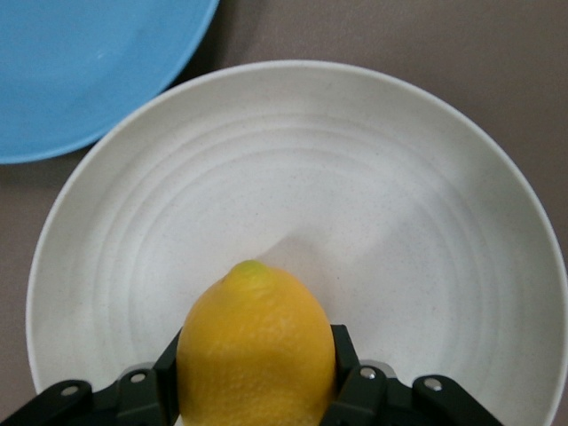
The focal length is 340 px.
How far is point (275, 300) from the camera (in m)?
0.119
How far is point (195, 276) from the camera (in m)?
0.163
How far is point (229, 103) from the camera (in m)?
0.136
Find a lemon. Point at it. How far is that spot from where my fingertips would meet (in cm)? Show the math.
Where the fingertips would meet: at (263, 339), depth ~ 16.4 cm
Lemon: at (255, 359), depth ~ 10.8 cm
Ahead = object depth - fingertip depth = 10.8 - 16.4 = -5.6 cm
Right of the fingertips ~ 0.1 cm
Down from the fingertips ~ -1.4 cm
Total distance = sqrt(ahead**2 + right**2 + down**2) = sqrt((-5.6)**2 + 0.1**2 + (-1.4)**2) = 5.8 cm
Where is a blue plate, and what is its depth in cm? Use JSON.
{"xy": [83, 61], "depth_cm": 15.2}
